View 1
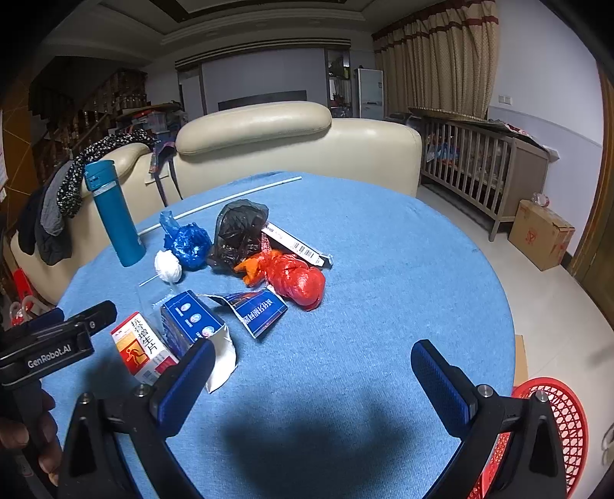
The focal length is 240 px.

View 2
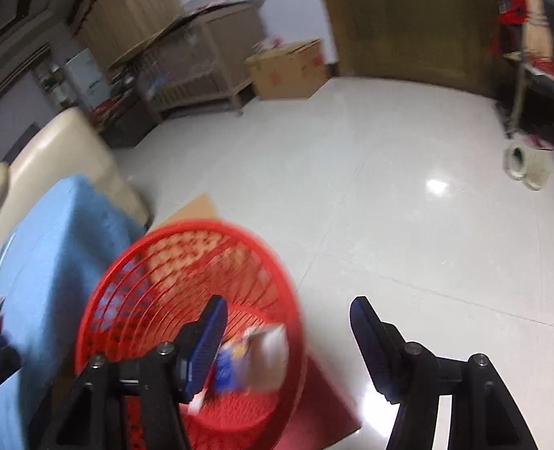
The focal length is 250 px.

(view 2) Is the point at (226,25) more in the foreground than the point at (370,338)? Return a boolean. false
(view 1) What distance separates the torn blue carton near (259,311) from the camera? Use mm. 245
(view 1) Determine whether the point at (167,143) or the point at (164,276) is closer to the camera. point at (164,276)
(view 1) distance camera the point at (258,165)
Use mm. 719
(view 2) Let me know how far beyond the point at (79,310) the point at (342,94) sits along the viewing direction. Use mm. 1318
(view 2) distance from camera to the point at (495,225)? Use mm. 649
